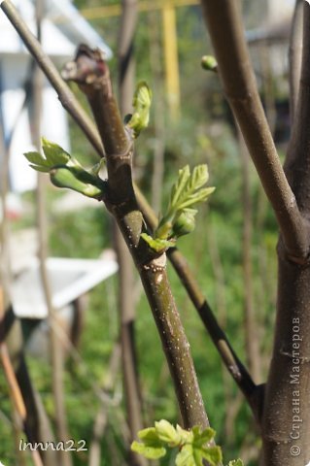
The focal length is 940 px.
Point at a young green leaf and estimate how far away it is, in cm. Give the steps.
Location: (67, 170)
Opposite edges: (27, 152), (104, 191)
Apparent size = √((104 - 27)² + (191 - 152)²) = 86 px
Physical size ≈ 4.1 cm
Depth = focal length × physical size / apparent size = 940 × 4.1 / 86 = 44.8 cm
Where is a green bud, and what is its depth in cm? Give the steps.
Location: (140, 109)
Opposite edges: (135, 137), (145, 83)
Apparent size = √((145 - 135)² + (137 - 83)²) = 55 px
Physical size ≈ 2.8 cm
Depth = focal length × physical size / apparent size = 940 × 2.8 / 55 = 47.9 cm
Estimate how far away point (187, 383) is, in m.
0.472
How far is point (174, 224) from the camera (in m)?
0.454
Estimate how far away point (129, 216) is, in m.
0.443
